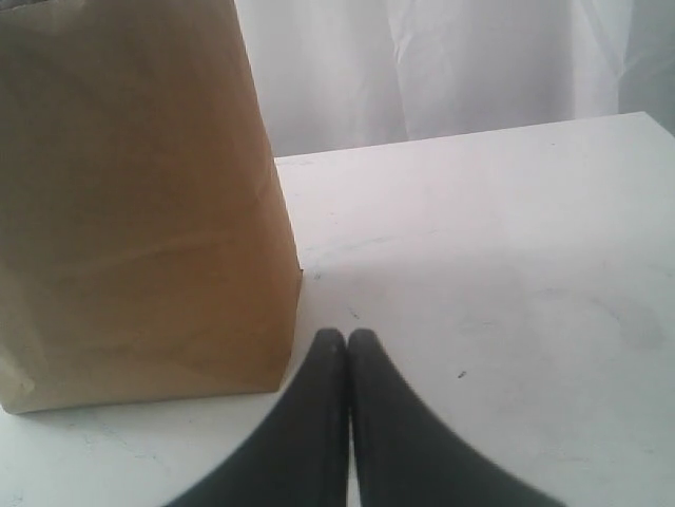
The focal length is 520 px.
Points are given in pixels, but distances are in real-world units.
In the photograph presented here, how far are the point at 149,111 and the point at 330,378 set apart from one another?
210 millimetres

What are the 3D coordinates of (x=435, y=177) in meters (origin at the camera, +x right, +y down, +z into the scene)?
(0.117, -0.065, 0.615)

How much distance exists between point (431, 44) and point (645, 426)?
58.2 cm

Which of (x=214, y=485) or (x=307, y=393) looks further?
(x=307, y=393)

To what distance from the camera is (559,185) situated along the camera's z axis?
54.6cm

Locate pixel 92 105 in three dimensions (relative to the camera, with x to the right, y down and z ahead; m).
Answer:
(-0.118, -0.062, 0.254)

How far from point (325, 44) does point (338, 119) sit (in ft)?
0.373

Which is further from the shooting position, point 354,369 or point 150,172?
point 150,172

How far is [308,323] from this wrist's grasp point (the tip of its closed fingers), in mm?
309

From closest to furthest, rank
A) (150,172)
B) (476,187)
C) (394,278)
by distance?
(150,172) < (394,278) < (476,187)

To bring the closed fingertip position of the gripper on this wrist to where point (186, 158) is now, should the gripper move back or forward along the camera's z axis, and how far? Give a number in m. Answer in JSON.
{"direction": "forward", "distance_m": 0.159}

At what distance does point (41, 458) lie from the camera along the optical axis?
14.07 inches

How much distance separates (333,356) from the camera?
101mm

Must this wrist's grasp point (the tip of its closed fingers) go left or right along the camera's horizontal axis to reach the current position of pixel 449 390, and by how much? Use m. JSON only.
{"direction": "right", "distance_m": 0.073}

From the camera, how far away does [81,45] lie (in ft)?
0.787

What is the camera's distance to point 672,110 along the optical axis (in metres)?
0.710

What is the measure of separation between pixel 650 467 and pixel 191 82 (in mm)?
311

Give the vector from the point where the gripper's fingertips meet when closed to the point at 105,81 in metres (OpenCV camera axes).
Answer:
(-0.111, -0.106, 0.130)

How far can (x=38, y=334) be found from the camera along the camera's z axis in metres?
0.329

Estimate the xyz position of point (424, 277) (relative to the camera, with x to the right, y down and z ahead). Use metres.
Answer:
(0.077, 0.039, 0.451)

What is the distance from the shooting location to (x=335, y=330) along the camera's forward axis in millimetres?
114

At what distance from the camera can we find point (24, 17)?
0.233 meters

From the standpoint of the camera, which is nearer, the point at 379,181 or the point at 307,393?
the point at 307,393

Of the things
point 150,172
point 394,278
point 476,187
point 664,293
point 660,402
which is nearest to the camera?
point 150,172

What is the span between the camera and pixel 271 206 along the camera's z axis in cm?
35.4

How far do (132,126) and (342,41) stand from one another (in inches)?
21.64

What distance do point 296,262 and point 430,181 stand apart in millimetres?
220
